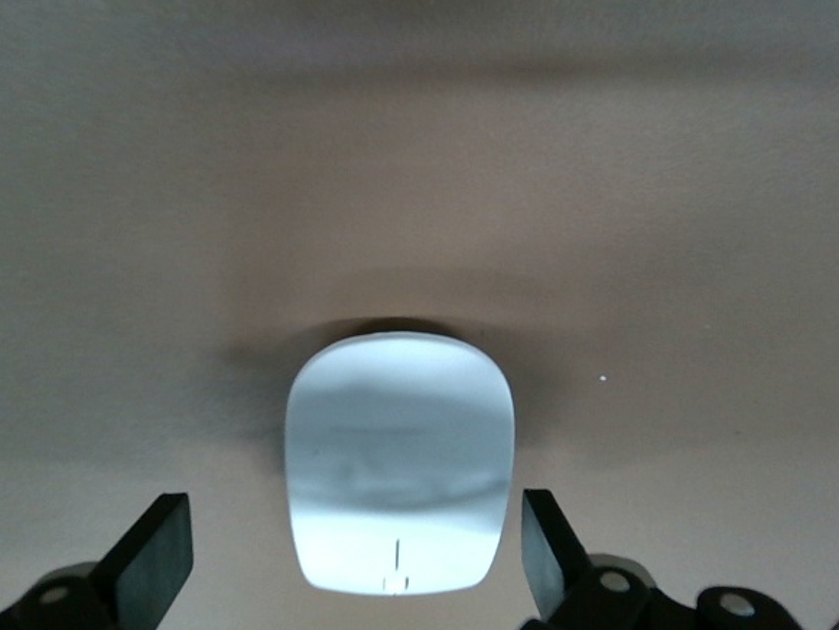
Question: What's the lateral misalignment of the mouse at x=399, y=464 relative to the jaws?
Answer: right 1.2cm

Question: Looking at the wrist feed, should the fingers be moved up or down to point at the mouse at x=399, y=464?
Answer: up

